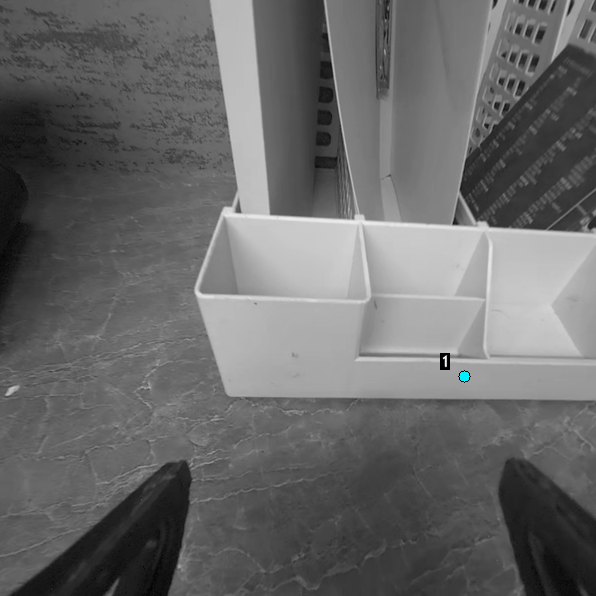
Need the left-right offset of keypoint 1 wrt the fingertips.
right by 7.7 cm
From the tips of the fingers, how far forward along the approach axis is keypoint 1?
10.5 cm
